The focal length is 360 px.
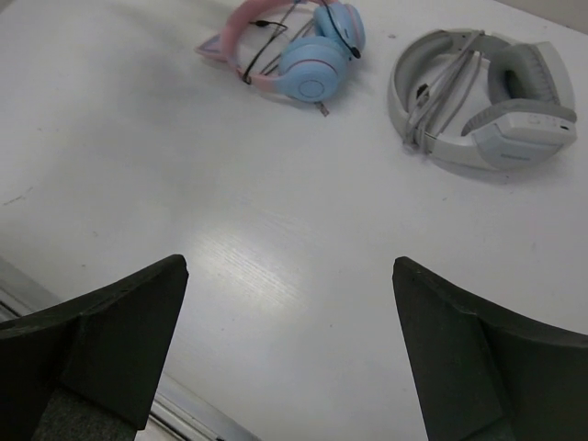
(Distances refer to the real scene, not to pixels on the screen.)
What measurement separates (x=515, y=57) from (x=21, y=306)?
65.3 centimetres

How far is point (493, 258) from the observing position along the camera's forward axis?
1.385 ft

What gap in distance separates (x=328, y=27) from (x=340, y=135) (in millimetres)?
136

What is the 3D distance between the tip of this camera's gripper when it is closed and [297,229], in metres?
0.29

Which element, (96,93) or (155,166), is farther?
(96,93)

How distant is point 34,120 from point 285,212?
15.15 inches

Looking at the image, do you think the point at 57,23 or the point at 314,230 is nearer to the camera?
the point at 314,230

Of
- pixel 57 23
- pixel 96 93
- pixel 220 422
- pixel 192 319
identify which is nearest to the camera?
pixel 220 422

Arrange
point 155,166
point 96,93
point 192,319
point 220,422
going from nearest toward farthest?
point 220,422 < point 192,319 < point 155,166 < point 96,93

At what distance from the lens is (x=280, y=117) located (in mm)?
495

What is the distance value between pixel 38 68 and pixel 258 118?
34.9cm

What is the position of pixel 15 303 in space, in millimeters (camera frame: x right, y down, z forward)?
(-340, 102, 422)

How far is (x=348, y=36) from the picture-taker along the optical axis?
45.3 centimetres

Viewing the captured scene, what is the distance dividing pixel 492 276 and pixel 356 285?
15.8 cm

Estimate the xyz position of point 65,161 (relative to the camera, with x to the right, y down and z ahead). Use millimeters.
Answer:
(-318, -76, 481)

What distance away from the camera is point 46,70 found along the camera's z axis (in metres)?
0.53

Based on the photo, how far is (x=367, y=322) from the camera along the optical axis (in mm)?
402

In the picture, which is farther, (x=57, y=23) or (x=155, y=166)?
(x=57, y=23)

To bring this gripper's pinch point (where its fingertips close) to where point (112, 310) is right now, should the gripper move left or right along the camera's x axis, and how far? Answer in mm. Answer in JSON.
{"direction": "left", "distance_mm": 43}

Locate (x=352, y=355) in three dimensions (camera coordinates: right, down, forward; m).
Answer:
(0.055, 0.149, 0.390)

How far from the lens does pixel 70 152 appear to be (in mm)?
485

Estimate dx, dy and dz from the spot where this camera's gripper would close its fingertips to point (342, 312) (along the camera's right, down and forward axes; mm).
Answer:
(51, 88, 256)

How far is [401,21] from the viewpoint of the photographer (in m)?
0.55

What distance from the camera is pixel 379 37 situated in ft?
1.77

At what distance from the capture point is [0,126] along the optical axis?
0.50 metres

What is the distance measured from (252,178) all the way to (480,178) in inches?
11.50

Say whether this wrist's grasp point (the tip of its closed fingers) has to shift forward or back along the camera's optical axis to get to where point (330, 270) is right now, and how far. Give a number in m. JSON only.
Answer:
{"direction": "forward", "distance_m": 0.273}
